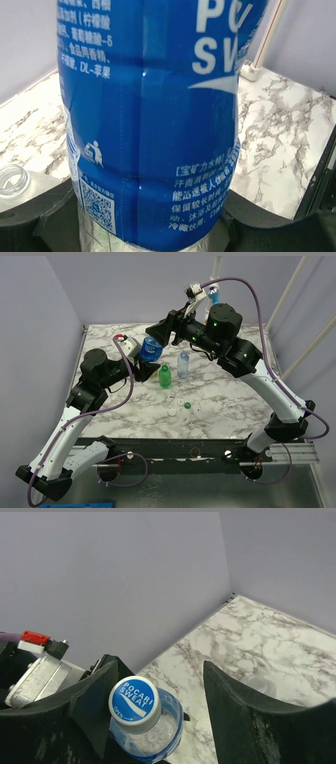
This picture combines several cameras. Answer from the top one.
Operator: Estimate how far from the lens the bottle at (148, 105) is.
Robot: 60 millimetres.
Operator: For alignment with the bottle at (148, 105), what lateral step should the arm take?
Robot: 5 millimetres right.
